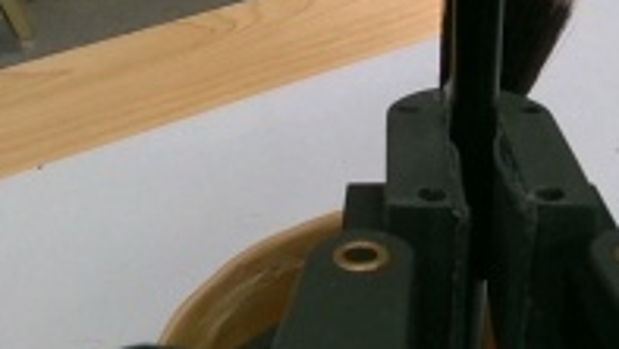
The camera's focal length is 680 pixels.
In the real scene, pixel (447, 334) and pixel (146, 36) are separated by 299 millimetres, point to point.
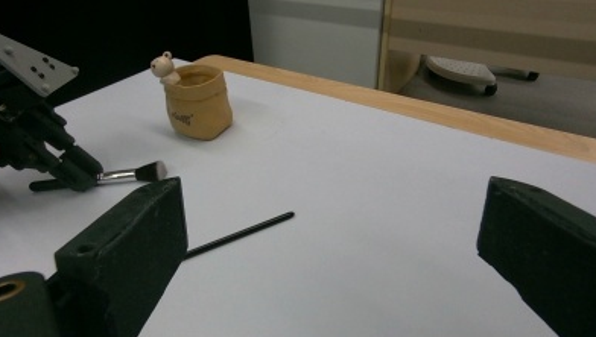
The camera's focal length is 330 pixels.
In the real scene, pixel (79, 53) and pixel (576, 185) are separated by 1351 millimetres, point to point.
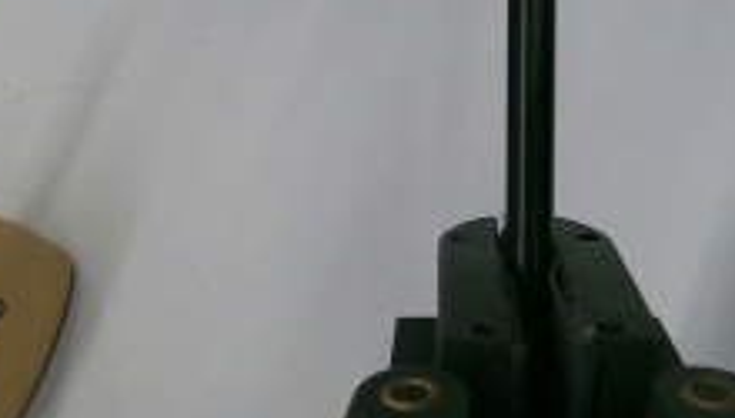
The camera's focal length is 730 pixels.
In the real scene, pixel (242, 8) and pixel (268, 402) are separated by 143 millimetres, point to point.
